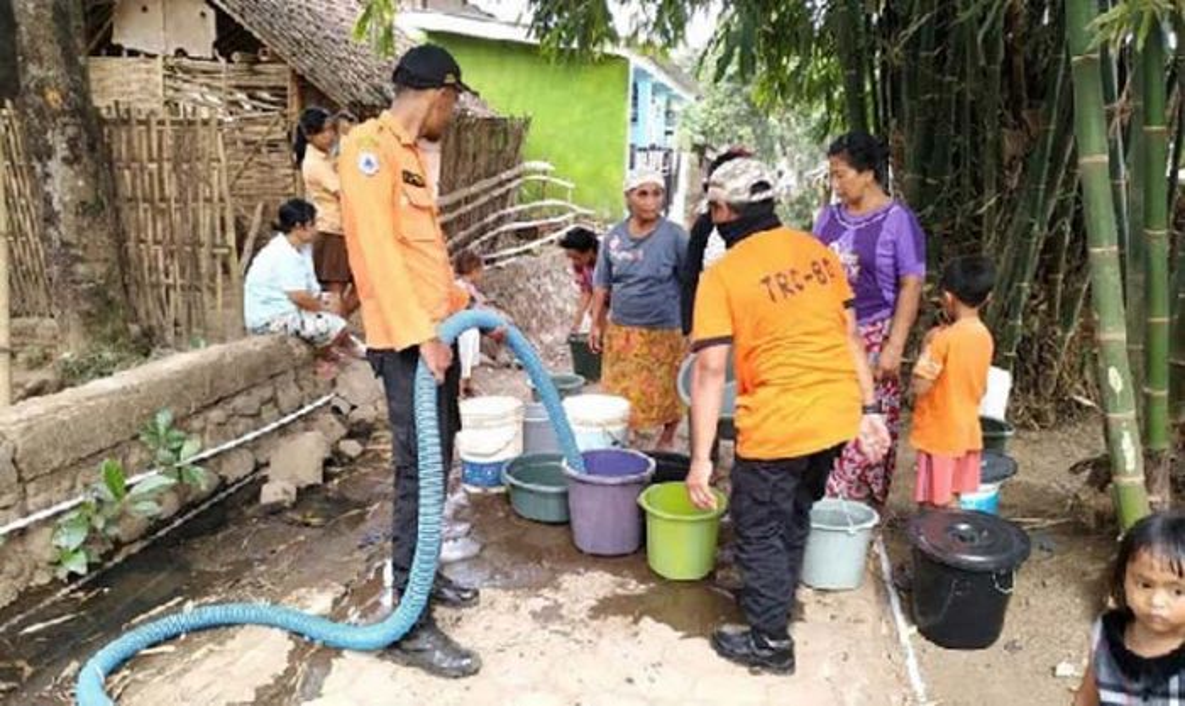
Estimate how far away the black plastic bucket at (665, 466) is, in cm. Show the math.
Opposite edges: (649, 456), (688, 456)
Real size ~ 17.2 cm
Apparent size = 688 - 649 = 39 px
Focal length ~ 980 px
Depth = focal length * real size / apparent size = 980 * 17.2 / 39 = 432.2 cm
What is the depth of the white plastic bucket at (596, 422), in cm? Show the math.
Opposite edges: (563, 407), (630, 407)
Real size ~ 29.8 cm
Apparent size = 630 - 563 = 67 px
Depth = focal length * real size / apparent size = 980 * 29.8 / 67 = 435.9 cm
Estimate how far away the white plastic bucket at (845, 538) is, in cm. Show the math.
Opposite edges: (848, 499), (832, 591)
Real size ~ 33.7 cm
Apparent size = sqrt((848 - 832)**2 + (591 - 499)**2) = 93 px
Depth = focal length * real size / apparent size = 980 * 33.7 / 93 = 355.1 cm
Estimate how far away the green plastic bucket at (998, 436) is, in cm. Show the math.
Opposite edges: (996, 418), (996, 453)
Real size ~ 15.4 cm
Apparent size = 453 - 418 = 35 px
Depth = focal length * real size / apparent size = 980 * 15.4 / 35 = 431.2 cm
